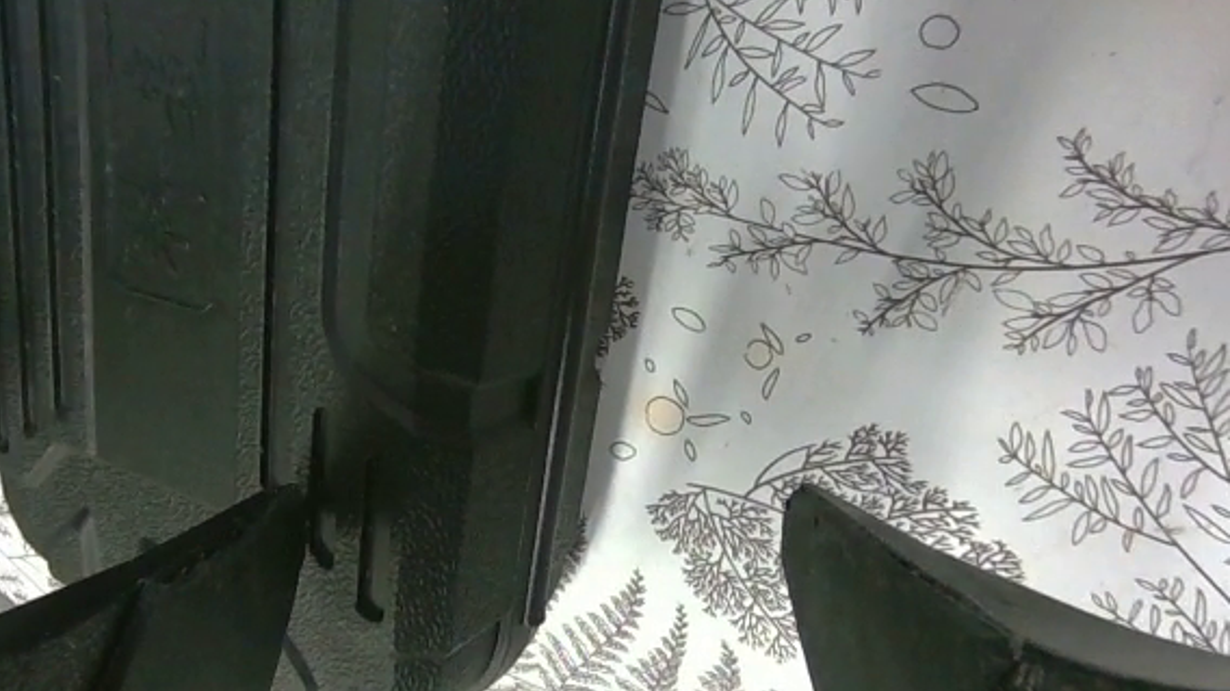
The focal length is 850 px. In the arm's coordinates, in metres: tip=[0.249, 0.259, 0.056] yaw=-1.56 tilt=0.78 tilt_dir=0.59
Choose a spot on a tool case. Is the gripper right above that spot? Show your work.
Tool case: pixel (293, 161)
Spot straight below the gripper: (647, 433)
Error right in the image ≈ -0.034 m
Error up in the image ≈ 0.058 m
Image right, in the arm's axes = (cos(yaw), sin(yaw)) = (cos(-1.56), sin(-1.56)) = (0.011, -1.000)
Image up, in the arm's axes = (-sin(yaw), cos(yaw)) = (1.000, 0.011)
Move = error right · image right + error up · image up = -0.034 · (0.011, -1.000) + 0.058 · (1.000, 0.011) = (0.058, 0.035) m
Goal = tip + move = (0.249, 0.259) + (0.058, 0.035) = (0.307, 0.294) m
Length of the move = √(0.058² + 0.035²) = 0.068 m
Lined up (within 0.02 m)? 0.068 ≥ 0.02, so no
